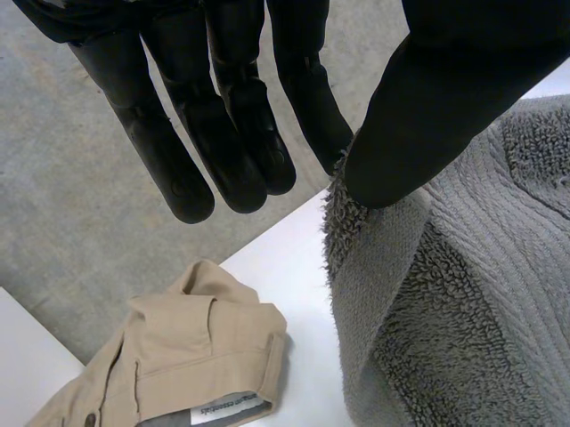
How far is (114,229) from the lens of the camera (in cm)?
63.2

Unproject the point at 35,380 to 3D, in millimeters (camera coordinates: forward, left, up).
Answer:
(523, 378, -248)

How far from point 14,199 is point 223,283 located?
1.351 ft

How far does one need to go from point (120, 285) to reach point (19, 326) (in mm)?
162

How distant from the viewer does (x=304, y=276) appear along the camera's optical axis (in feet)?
1.51

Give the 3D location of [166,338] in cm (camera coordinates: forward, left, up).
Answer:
(33.7, 11.5, -11.8)

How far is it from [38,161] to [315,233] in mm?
475

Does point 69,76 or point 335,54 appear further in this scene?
point 335,54

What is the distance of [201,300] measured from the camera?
0.35 m

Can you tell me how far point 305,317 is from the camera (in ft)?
1.25

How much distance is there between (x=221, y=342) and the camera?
31.6cm

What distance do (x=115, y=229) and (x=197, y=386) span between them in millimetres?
423

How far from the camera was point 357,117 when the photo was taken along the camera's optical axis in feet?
2.44

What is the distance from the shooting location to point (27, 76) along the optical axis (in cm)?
55.3

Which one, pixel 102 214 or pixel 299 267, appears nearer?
pixel 299 267

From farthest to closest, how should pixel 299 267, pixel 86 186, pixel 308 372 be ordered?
pixel 86 186, pixel 299 267, pixel 308 372

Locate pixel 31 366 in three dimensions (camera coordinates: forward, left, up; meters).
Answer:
(0.540, 0.396, -0.235)

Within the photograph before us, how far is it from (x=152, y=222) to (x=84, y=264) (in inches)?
5.51

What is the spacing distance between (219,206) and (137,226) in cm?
15.4

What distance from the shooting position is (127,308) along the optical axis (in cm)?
66.2

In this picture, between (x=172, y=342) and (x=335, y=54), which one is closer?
(x=172, y=342)

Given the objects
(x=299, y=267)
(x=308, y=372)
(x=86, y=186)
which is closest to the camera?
(x=308, y=372)

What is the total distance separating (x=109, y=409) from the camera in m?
0.35
